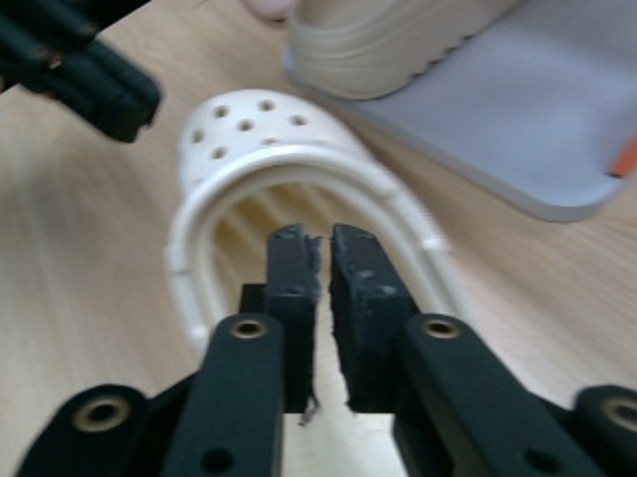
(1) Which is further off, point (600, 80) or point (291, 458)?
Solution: point (600, 80)
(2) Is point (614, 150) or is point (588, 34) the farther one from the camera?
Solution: point (588, 34)
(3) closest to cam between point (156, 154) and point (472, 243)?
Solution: point (472, 243)
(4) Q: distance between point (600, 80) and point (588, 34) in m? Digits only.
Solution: 0.042
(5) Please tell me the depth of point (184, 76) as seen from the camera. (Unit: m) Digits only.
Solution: 0.369
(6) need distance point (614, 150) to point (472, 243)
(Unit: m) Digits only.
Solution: 0.082
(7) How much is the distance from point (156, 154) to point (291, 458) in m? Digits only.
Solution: 0.236
